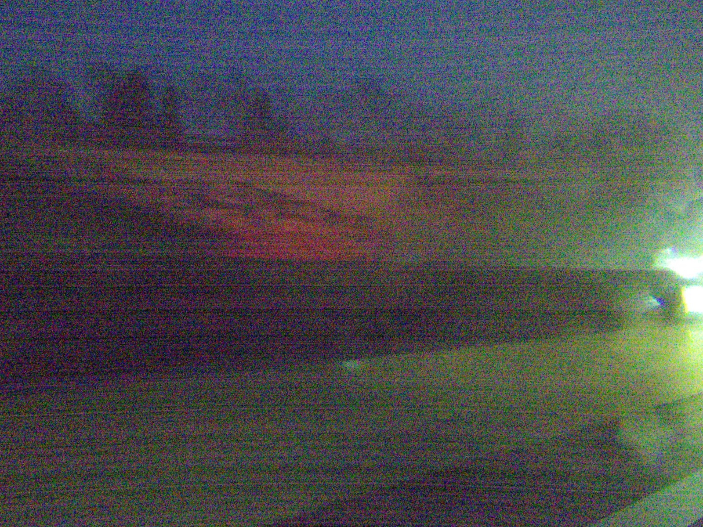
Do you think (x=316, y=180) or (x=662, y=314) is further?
(x=316, y=180)

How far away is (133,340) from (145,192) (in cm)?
2780

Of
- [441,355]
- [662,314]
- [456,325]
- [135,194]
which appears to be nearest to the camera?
[441,355]

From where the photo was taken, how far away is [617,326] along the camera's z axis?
16.9 feet

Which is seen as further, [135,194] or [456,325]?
[135,194]

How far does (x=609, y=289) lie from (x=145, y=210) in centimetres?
2502

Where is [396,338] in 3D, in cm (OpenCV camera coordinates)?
(49, 79, 478)

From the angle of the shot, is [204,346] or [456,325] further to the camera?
[456,325]

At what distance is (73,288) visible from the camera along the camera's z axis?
3244mm

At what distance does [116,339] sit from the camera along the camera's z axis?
2.82 m

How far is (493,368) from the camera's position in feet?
12.7

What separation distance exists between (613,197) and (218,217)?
29.1 m

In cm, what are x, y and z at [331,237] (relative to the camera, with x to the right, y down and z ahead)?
(-143, -170, 2969)

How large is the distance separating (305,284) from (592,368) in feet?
10.6

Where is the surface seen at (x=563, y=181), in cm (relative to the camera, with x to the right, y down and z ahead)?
(1551, -577, 3264)

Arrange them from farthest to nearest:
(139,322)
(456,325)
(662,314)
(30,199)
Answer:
(30,199) → (662,314) → (456,325) → (139,322)

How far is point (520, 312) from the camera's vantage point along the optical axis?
5188mm

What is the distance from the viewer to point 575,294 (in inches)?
254

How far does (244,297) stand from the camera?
14.2ft

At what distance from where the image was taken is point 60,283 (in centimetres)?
328

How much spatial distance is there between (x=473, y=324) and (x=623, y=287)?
4487 millimetres

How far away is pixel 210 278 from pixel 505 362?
285 centimetres

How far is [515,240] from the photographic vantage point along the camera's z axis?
1517 inches
